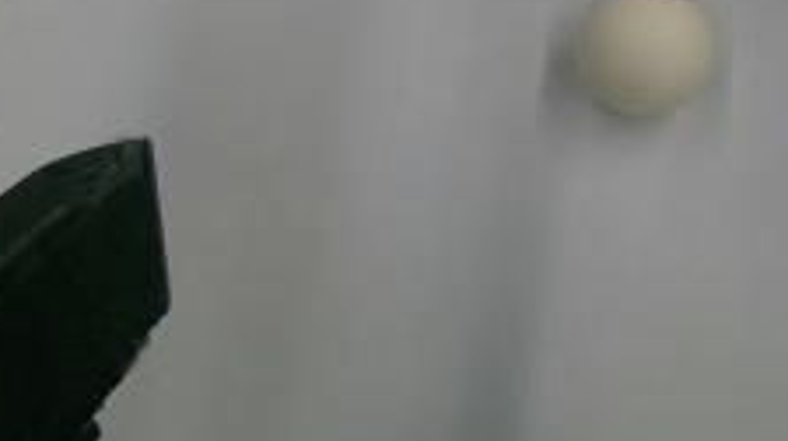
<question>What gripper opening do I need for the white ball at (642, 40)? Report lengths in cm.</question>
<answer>3.7 cm wide.</answer>
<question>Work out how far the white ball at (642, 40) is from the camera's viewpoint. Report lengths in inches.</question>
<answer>8.1 in from the camera.</answer>
